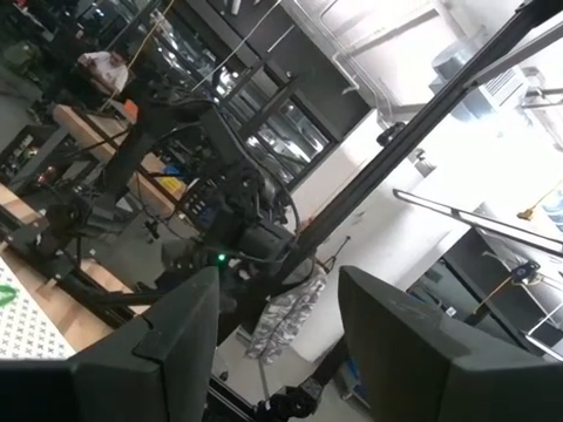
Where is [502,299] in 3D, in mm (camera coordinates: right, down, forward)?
(2769, 1119, 5000)

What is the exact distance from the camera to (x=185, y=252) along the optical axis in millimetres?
593

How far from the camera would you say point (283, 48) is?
464.8 centimetres

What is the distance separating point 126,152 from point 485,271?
526.0 centimetres

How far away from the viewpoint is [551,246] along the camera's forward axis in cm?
282.6

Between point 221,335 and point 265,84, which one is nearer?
point 221,335

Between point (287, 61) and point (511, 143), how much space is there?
2.594m

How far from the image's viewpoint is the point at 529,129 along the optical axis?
128.66 inches

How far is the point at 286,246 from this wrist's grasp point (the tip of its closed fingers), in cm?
51.1

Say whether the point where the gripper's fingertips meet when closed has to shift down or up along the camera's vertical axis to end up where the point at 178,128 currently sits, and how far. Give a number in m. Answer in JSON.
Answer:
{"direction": "up", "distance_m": 0.172}

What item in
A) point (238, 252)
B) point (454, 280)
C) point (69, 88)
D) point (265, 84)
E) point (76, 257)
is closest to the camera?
point (238, 252)

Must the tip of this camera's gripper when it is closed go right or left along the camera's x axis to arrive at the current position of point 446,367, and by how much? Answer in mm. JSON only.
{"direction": "right", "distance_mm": 25}

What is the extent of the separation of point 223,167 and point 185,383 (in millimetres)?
585

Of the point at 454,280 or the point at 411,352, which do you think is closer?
the point at 411,352

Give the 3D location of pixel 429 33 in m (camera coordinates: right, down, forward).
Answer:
(1.354, -1.636, 3.620)

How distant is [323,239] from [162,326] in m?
0.724

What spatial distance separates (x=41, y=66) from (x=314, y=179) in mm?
3388

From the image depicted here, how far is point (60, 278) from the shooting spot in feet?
2.209

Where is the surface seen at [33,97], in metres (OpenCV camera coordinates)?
(-2.668, -1.219, 3.849)

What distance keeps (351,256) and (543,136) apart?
2.341 meters

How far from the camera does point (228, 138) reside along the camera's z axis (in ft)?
2.099

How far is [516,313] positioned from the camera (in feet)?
16.367

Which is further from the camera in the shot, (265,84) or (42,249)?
(265,84)

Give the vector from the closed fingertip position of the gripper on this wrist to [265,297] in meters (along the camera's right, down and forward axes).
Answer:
(-0.034, 0.154, 0.658)

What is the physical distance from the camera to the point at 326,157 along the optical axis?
4.895m

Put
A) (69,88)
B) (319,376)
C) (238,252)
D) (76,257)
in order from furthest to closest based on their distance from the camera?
1. (69,88)
2. (319,376)
3. (76,257)
4. (238,252)

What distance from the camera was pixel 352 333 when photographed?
96mm
